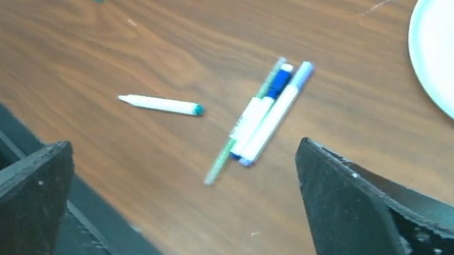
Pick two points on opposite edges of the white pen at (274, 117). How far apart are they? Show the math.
True span ≈ 12.3 cm
Opposite edges: (243, 164), (311, 63)
Span in pixels = √((311 − 243)² + (164 − 63)²) = 122 px
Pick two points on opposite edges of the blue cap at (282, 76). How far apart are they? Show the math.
True span ≈ 3.8 cm
Opposite edges: (270, 96), (290, 65)
Span in pixels = √((290 − 270)² + (96 − 65)²) = 37 px
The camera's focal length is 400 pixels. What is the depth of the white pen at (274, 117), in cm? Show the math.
Distance from the camera = focal length × true span ÷ span in pixels = 400 × 12.3 ÷ 122 = 40.3 cm
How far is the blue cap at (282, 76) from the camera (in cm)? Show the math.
Distance from the camera = focal length × true span ÷ span in pixels = 400 × 3.8 ÷ 37 = 41.1 cm
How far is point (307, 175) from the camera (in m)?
0.14
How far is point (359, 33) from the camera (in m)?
0.41
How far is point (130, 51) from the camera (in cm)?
51.5
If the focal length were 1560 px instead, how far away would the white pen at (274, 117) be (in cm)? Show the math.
Distance from the camera = focal length × true span ÷ span in pixels = 1560 × 12.3 ÷ 122 = 157.3 cm
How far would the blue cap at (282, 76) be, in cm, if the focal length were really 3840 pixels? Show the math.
Distance from the camera = focal length × true span ÷ span in pixels = 3840 × 3.8 ÷ 37 = 394.4 cm
